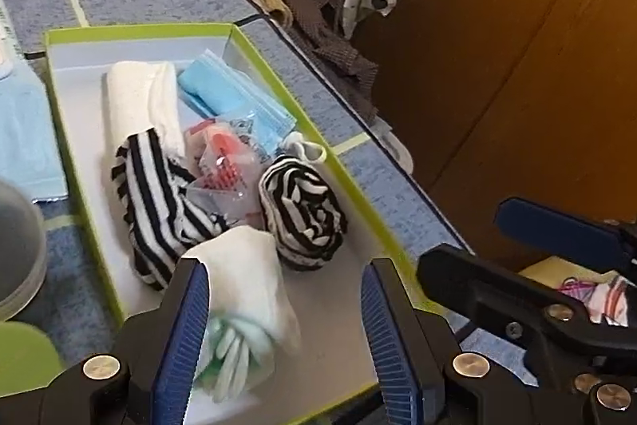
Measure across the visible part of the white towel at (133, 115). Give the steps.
Actual span ≈ 4.4 cm
Edges: (107, 118), (178, 112)
Span in pixels = √((178 − 107)² + (118 − 112)²) = 71 px
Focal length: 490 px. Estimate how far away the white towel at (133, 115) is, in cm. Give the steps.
Depth = focal length × actual span / span in pixels = 490 × 4.4 / 71 = 30.4 cm
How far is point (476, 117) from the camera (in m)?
1.015
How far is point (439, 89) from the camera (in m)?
1.072
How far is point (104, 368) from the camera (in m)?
0.076
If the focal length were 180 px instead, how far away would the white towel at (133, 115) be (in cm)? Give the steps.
Depth = focal length × actual span / span in pixels = 180 × 4.4 / 71 = 11.2 cm
